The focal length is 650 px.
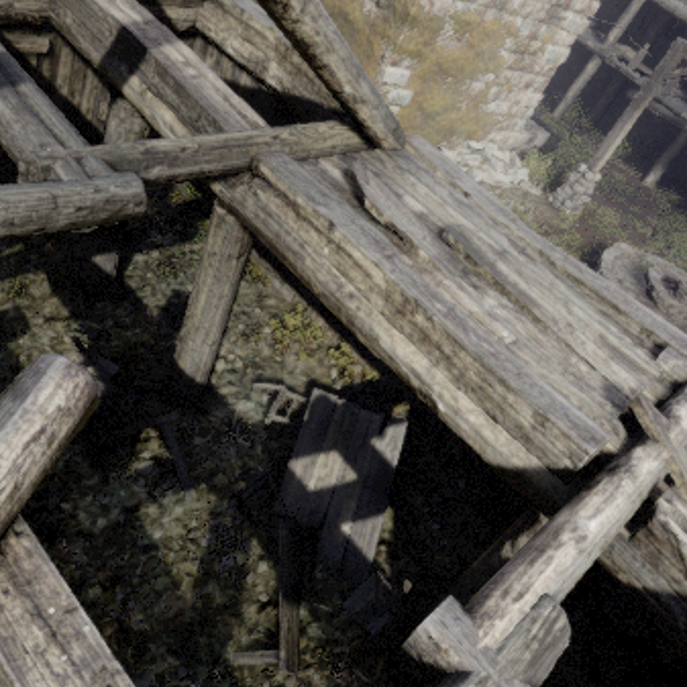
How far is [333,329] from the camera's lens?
1073 cm

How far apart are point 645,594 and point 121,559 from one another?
5959mm

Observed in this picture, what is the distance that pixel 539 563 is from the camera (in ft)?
13.6

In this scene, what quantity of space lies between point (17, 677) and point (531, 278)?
19.5 ft

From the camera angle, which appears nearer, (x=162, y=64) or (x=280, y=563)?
(x=162, y=64)

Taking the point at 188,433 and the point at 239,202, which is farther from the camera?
the point at 188,433

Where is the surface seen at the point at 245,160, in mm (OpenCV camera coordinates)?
(-1040, -1932, 6860)

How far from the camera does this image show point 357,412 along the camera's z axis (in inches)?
367

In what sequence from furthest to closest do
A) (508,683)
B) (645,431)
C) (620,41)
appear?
(620,41), (645,431), (508,683)

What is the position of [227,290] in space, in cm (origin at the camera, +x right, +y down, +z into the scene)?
(-146, -66, 810)

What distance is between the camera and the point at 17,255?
10862mm

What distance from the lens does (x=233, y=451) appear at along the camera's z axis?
9358 mm

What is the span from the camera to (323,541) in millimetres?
8649

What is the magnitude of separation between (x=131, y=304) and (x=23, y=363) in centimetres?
188

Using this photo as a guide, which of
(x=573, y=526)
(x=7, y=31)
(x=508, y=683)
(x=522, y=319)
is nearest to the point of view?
(x=508, y=683)

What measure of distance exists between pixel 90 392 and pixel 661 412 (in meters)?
4.95

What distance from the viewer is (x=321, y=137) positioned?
24.9 ft

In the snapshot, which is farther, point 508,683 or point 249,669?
point 249,669

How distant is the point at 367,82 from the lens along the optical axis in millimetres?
7070

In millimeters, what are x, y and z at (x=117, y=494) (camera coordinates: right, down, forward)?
(-3016, 2005, 8631)

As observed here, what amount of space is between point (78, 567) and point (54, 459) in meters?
5.26

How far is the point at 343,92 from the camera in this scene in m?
6.86

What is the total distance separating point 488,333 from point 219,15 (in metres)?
7.37
